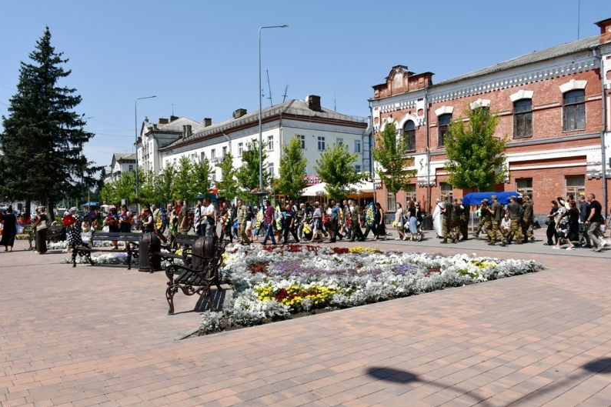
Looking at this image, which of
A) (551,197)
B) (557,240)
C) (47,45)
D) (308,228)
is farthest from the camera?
(47,45)

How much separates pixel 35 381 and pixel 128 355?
0.97m

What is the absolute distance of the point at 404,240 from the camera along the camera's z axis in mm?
21275

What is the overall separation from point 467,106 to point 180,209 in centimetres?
1944

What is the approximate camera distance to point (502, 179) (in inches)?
1067

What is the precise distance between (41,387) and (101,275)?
7.70m

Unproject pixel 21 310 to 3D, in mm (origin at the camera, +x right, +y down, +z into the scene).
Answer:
(-4364, 1646, 7792)

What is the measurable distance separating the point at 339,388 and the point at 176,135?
75778mm

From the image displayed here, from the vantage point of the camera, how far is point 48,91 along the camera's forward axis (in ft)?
128

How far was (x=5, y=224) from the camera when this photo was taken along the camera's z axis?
63.0ft

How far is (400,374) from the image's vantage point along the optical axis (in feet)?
15.5

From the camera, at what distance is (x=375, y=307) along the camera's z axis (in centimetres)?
761

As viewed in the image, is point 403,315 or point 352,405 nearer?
point 352,405

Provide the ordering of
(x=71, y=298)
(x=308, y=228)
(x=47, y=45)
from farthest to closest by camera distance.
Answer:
(x=47, y=45) > (x=308, y=228) > (x=71, y=298)

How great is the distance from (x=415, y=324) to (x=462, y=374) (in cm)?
183

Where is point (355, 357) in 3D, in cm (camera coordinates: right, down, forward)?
(52, 159, 523)

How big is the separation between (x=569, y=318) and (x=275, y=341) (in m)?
3.97

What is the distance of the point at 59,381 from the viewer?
4.65 m

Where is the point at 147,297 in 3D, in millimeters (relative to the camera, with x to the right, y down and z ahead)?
(-2755, 1635, 8817)

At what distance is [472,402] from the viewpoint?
4084 mm

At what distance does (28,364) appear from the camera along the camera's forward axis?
5.16m
